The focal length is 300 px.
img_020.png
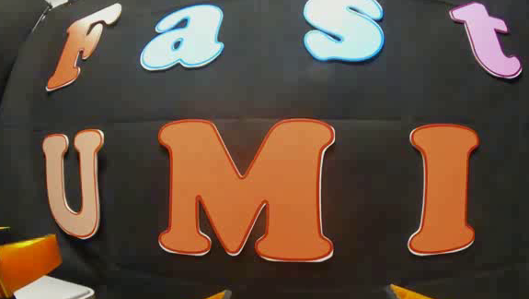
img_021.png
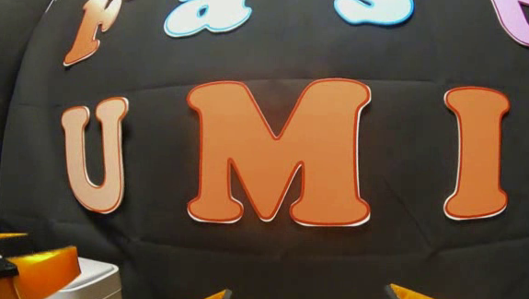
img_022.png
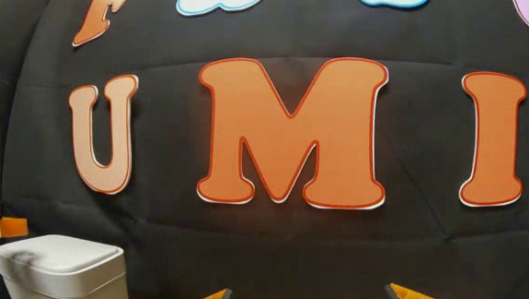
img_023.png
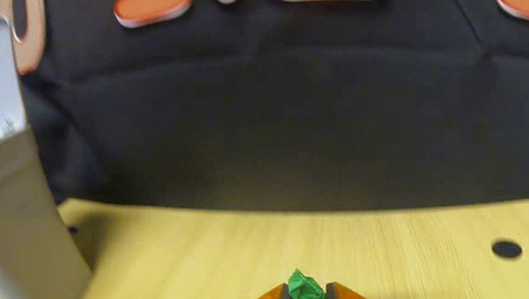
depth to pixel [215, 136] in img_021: 57 cm
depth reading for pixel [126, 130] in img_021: 63 cm
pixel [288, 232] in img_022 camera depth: 53 cm
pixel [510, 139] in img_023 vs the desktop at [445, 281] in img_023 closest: The desktop at [445, 281] in img_023
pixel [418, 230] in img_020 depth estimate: 49 cm
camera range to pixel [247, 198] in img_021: 55 cm
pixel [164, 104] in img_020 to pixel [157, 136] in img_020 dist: 8 cm
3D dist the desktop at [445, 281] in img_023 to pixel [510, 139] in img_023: 27 cm
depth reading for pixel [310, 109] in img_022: 51 cm
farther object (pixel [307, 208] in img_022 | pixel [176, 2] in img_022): Pixel [176, 2] in img_022
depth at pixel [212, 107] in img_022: 57 cm
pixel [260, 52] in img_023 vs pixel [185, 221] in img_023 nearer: Pixel [260, 52] in img_023
